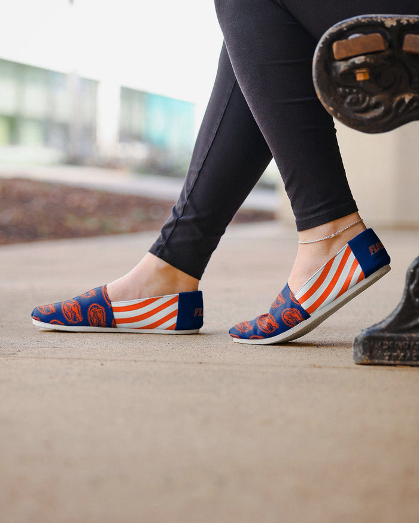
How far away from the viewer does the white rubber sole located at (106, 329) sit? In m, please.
It's roughly 1.461 m from the lens.
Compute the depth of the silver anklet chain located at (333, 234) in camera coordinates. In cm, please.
Its depth is about 128.4 cm.
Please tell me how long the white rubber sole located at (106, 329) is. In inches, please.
My estimate is 10.1 in.
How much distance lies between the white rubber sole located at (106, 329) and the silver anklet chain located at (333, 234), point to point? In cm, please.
They're about 40.5 cm apart.
